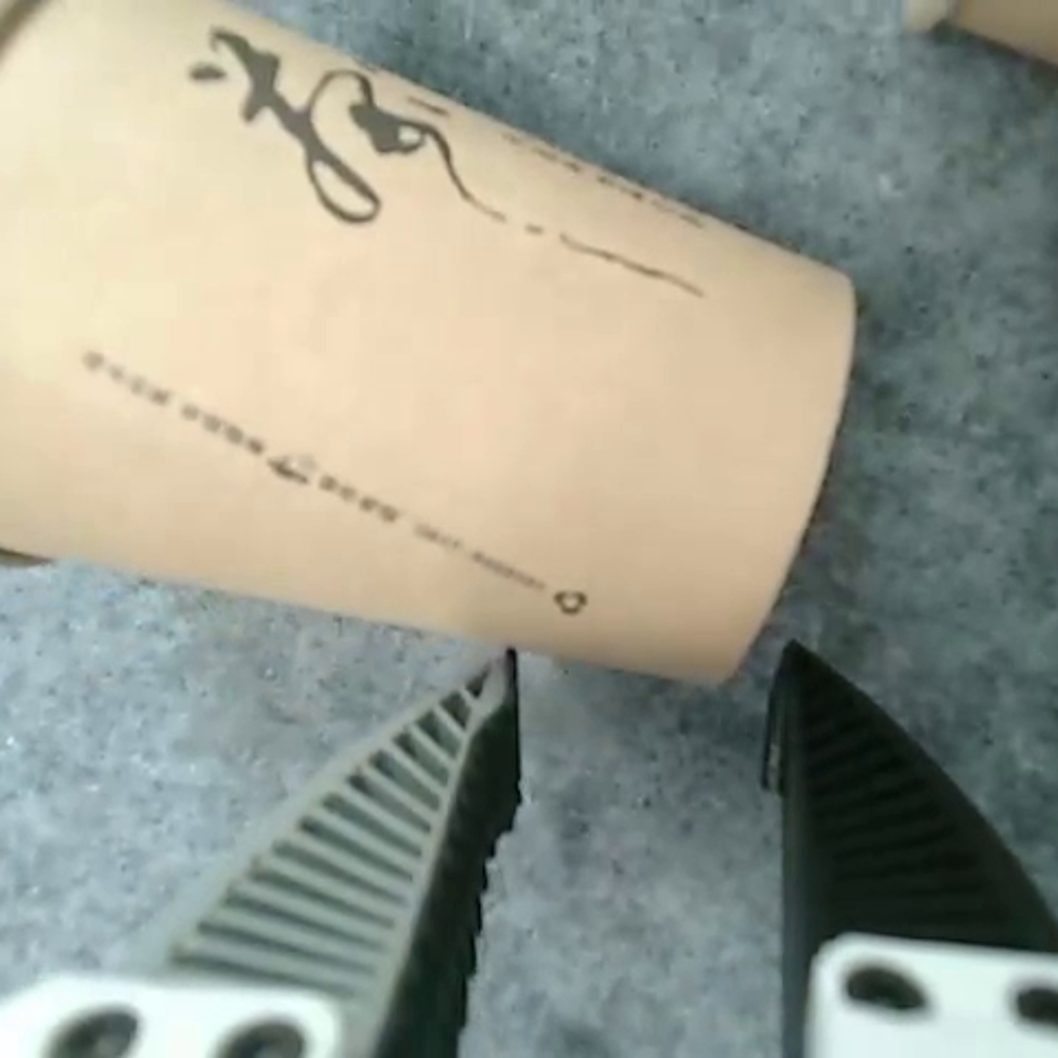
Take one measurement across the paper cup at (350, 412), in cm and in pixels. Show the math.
Physical size ≈ 5.6 cm
Edge pixels: (317, 607), (408, 81)
Size in pixels = sqrt((408 - 317)^2 + (607 - 81)^2) = 534 px
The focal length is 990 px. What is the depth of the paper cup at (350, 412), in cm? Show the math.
Depth = focal length * physical size / size in pixels = 990 * 5.6 / 534 = 10.4 cm
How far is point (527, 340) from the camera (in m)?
0.096
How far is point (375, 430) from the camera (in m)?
0.095
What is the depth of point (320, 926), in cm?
8.3
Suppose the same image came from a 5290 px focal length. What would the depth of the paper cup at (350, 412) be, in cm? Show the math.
Depth = focal length * physical size / size in pixels = 5290 * 5.6 / 534 = 55.5 cm
